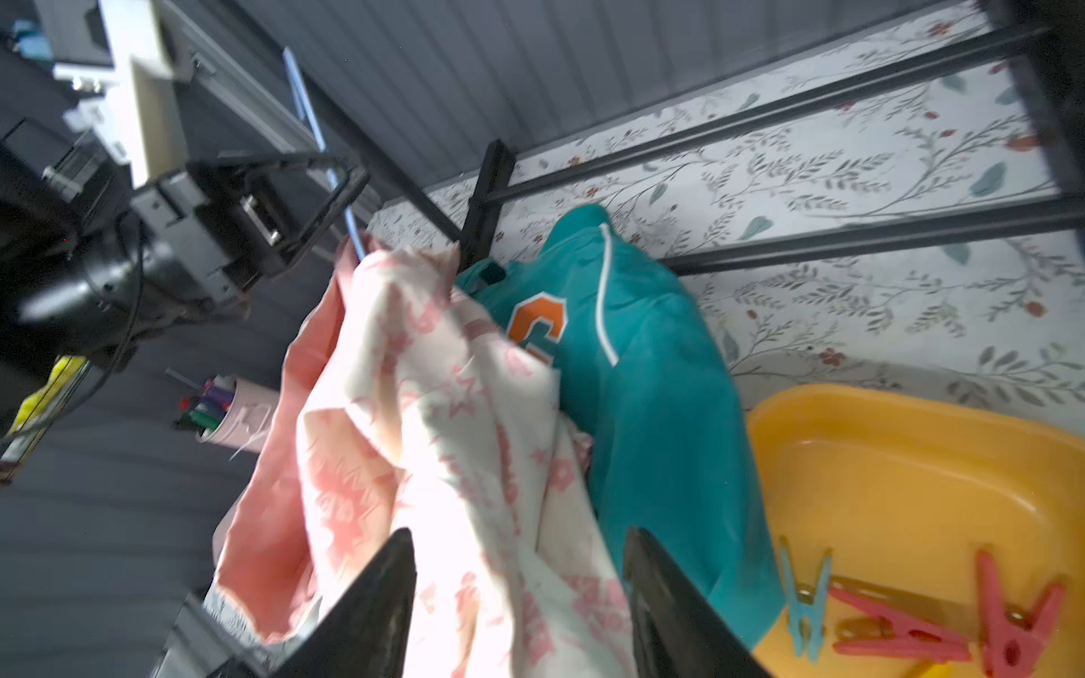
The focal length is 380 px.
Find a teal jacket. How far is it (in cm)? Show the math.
Position in the image: (658, 382)
Edge pixels: (590, 469), (736, 387)
Size in the image = √((736 − 590)² + (469 − 387)²) = 167 px
Real size ≈ 8.6 cm
Distance = focal length × real size / size in the image = 380 × 8.6 / 167 = 19.6 cm
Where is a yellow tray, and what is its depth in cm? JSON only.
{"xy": [880, 459], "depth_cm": 24.8}
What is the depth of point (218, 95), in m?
0.648
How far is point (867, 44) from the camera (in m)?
0.386
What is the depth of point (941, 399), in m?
0.250
